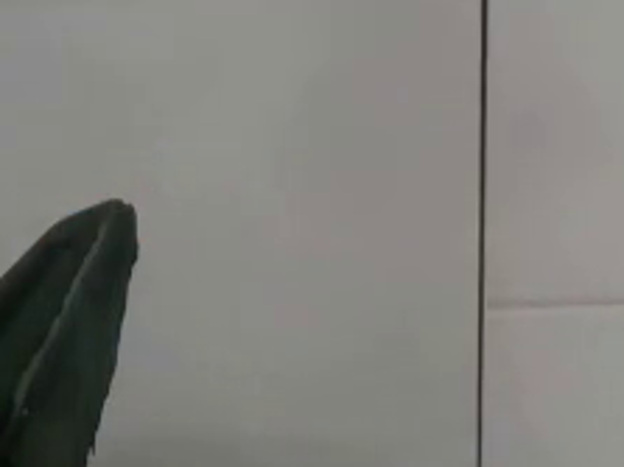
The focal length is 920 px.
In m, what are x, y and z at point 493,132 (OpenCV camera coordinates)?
(0.070, -0.038, 0.344)

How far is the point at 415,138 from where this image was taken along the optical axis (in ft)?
1.145

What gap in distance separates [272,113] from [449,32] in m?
0.073

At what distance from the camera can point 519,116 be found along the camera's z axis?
0.339 m

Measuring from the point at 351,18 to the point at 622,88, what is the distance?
103mm

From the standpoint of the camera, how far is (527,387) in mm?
443

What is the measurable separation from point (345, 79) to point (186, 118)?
0.063 metres

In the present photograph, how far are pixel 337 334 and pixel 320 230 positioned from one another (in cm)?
6.5

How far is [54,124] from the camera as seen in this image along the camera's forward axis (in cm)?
35.9

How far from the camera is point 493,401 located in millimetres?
451

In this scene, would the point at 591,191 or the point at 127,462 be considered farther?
the point at 127,462

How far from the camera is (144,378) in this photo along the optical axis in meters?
0.460

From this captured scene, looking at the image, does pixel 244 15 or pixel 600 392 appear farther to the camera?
pixel 600 392

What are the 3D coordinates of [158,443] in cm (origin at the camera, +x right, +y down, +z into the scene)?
(-8.0, 11.2, 49.7)

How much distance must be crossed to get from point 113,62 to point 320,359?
0.175 m

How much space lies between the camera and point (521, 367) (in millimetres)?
433

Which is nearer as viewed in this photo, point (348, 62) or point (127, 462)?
point (348, 62)

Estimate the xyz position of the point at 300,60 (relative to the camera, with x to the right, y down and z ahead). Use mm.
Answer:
(-3, -61, 330)

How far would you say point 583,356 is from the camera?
1.392 feet

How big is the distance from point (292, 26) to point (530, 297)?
0.165 metres

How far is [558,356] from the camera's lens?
16.75 inches
